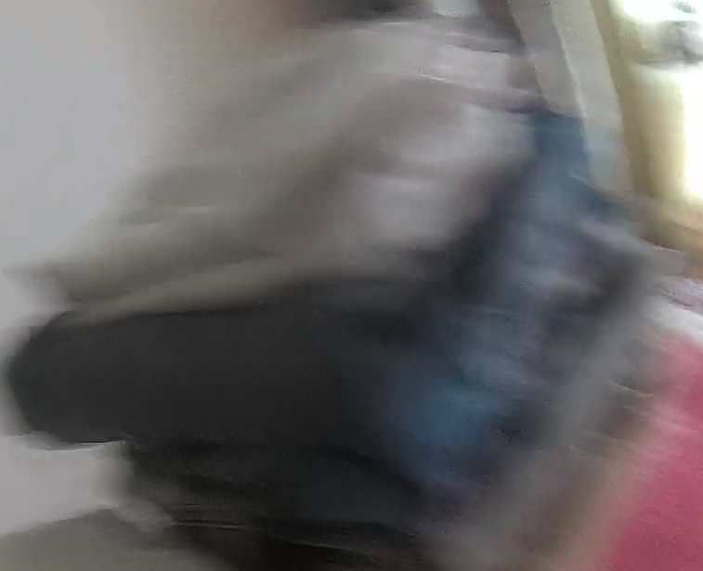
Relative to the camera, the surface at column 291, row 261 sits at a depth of 7.2 in.
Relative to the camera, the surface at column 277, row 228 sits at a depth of 7.3 in.
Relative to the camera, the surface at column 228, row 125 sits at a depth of 9.7 in.
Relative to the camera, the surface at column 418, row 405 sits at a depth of 7.4 in.
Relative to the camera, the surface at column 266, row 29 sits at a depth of 47.6 in.
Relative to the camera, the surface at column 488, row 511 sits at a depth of 8.9 in.
